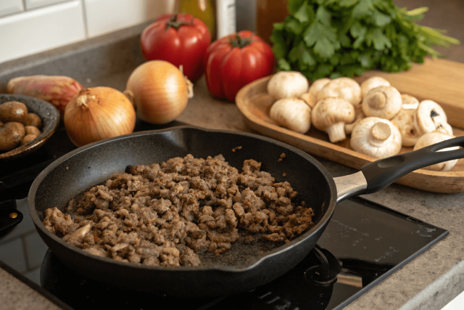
distance camera to the red tomato at (x=177, y=42) (inches):
34.0
the cooked ground beef at (x=180, y=212) behind the pan rim at (x=187, y=269) (depth) (inches):
4.1
camera range gap the root vegetable at (x=46, y=89) over the point at (x=309, y=171) (inches):
5.3
3D distance between the pan rim at (x=187, y=269) and the red tomato at (x=177, y=42) (inches):
17.3
sensor-to-white button mushroom at (x=375, y=137) distance (inches):
27.1
lens-to-yellow onion at (x=98, y=115) distance (inches):
27.3
lens-to-point at (x=268, y=217) distance (inches):
23.5
